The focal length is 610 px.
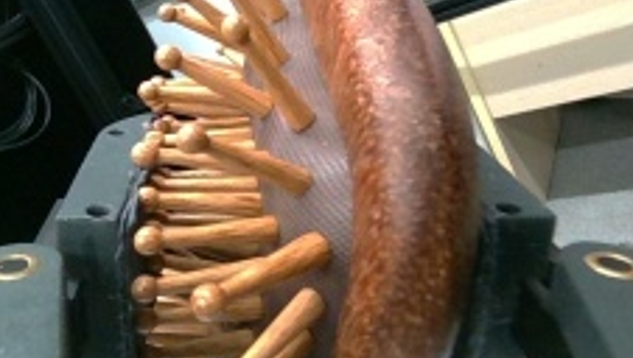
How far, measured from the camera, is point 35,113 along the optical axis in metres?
1.388

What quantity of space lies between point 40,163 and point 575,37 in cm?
120.8

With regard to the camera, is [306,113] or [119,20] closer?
[306,113]

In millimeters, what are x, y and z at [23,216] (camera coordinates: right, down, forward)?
(-690, 92, 1364)

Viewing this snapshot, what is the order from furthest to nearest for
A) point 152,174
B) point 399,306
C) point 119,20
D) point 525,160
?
point 525,160 → point 119,20 → point 152,174 → point 399,306

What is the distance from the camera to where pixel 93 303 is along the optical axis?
0.263 feet

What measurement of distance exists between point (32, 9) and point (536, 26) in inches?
43.43

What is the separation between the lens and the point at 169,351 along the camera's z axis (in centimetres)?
8.8

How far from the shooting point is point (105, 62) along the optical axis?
4.638ft

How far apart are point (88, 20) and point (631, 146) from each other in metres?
1.393

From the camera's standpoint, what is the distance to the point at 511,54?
1342 mm

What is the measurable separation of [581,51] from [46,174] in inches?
47.74

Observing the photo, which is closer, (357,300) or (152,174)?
(357,300)

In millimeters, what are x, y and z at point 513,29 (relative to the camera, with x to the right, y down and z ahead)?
(400, -312, 1304)

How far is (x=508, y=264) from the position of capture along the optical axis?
0.284 feet

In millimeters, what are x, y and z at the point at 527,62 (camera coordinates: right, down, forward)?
(438, -248, 1342)

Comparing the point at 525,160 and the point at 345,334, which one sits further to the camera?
the point at 525,160

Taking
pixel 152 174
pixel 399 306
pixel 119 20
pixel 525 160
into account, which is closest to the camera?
pixel 399 306

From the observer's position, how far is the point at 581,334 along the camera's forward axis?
7.4 cm

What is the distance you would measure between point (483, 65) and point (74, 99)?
96.9cm

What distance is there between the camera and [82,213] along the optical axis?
0.080 meters

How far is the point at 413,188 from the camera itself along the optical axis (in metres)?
0.069
